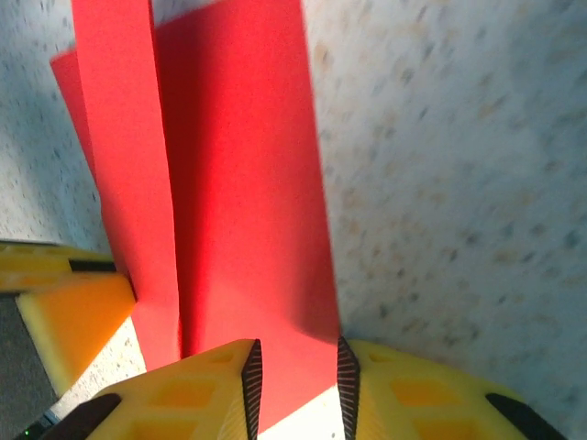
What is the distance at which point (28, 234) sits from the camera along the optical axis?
218 millimetres

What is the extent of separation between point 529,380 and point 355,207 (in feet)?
0.157

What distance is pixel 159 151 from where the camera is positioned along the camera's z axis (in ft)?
0.329

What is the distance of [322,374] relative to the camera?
0.330ft

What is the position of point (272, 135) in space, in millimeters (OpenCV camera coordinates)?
(-5, -20, 83)

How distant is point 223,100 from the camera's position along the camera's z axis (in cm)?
8.7

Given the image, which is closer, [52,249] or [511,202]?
[511,202]

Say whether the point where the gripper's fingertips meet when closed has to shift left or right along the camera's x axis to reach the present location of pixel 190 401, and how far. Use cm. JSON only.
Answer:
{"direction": "left", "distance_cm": 2.2}

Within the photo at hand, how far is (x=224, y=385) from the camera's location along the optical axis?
0.066 m

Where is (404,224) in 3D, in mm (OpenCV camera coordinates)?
(22, 0, 73)

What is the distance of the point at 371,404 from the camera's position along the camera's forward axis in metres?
0.061

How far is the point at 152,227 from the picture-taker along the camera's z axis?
0.116m

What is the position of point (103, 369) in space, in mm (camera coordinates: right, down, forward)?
(-119, 91, 221)

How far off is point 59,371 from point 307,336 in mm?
78

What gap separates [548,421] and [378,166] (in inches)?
2.35

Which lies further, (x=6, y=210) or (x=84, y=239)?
(x=6, y=210)

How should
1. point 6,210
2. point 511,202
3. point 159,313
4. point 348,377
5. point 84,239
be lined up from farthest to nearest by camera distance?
point 6,210 → point 84,239 → point 159,313 → point 348,377 → point 511,202

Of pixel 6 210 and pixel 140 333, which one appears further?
pixel 6 210

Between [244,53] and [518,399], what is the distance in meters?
0.086

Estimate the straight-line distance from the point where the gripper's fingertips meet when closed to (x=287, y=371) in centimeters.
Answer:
2.0

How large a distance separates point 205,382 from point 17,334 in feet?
0.233

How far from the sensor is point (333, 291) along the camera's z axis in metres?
0.089

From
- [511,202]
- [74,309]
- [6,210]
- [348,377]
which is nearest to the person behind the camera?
[511,202]

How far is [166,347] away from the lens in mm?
144

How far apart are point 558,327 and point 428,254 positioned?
0.98 inches

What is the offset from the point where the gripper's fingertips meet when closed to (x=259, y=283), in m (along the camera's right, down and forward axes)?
(-0.012, -0.017, 0.010)

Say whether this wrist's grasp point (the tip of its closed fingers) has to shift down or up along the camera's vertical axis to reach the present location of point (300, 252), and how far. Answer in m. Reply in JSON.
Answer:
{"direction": "up", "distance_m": 0.027}
